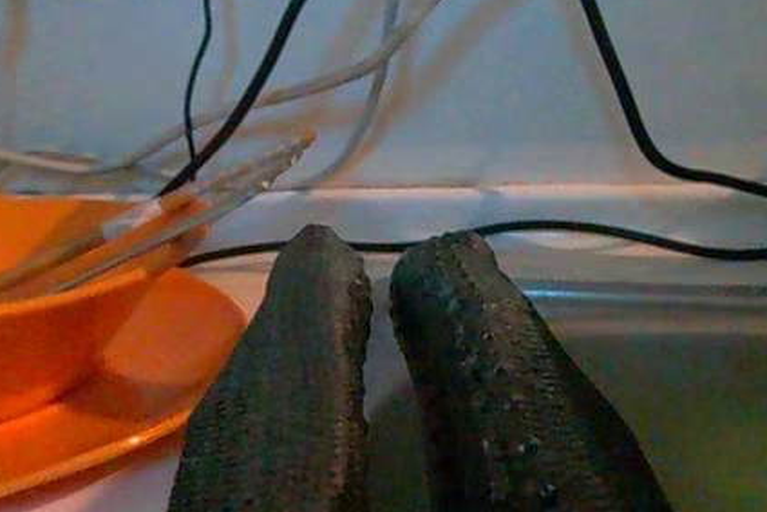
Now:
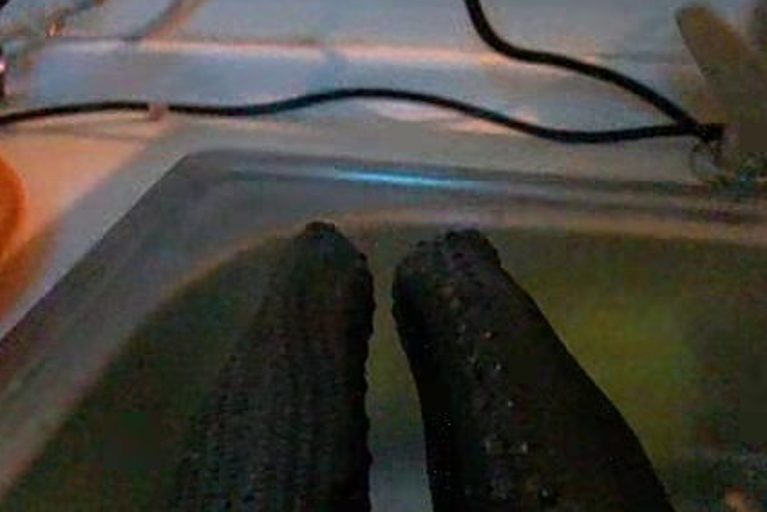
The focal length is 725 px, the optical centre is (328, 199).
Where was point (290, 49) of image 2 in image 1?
[451, 190]
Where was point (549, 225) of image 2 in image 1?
[735, 329]
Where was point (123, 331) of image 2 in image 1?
hidden
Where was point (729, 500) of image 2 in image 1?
out of view
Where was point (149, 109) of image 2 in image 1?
hidden
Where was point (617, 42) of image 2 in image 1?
out of view
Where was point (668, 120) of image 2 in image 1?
out of view
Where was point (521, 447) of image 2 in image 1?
on the gripper
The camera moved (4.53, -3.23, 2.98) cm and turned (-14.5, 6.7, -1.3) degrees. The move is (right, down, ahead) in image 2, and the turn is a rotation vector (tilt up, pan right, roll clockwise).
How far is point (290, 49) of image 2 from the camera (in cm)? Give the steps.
Match in image 1: (451, 190)
Lens distortion: small
Corrected for the turn = (451, 190) rotated by (14.5, -6.7, 1.3) degrees = (370, 5)
Shift in x = 370 - 290 = 80 px
Pixels from centre = 370 - 328 = 42 px
Depth = (focal length * move right - pixels from centre * move ahead) / shift = (725 * 4.53 - 42 * 2.98) / 80 = (3284.25 - 125.16) / 80 = 3159.09 / 80 = 39.5 cm
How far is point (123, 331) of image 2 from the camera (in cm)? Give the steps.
Match in image 1: hidden, so can't triangulate
Depth by eye: about 24.2 cm
